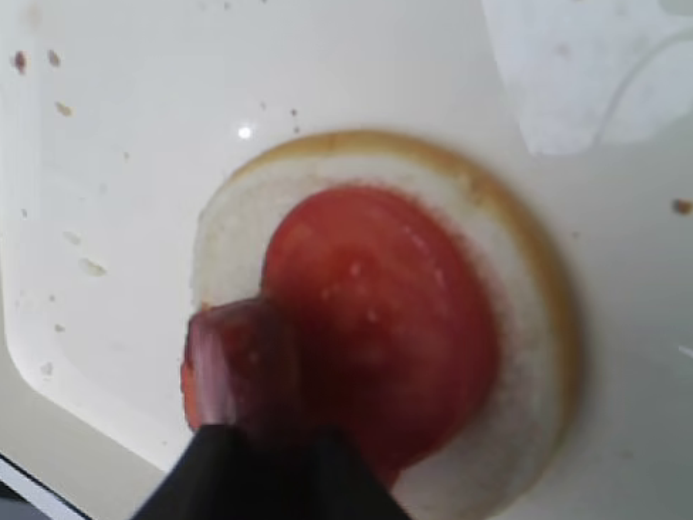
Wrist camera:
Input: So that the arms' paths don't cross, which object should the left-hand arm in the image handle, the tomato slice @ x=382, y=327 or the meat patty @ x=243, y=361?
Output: The meat patty
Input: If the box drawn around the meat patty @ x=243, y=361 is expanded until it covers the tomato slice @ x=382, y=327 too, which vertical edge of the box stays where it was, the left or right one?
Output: Left
